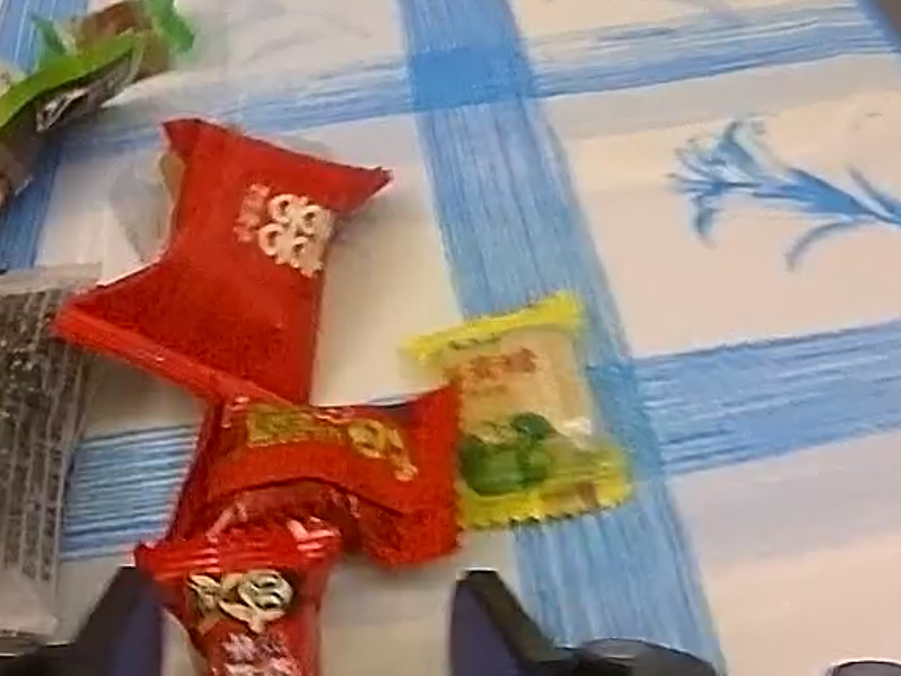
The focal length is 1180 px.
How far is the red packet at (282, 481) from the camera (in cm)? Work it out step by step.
Physical size: about 4.5 cm
Edge pixels: (184, 484), (459, 476)
Size in the image = sqrt((459 - 184)^2 + (484 - 476)^2) = 275 px
Distance from the camera = focal length * physical size / size in the image = 1180 * 4.5 / 275 = 19.3 cm
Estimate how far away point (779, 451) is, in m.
0.192
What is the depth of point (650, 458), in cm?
19.6
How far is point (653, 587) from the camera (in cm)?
17.8
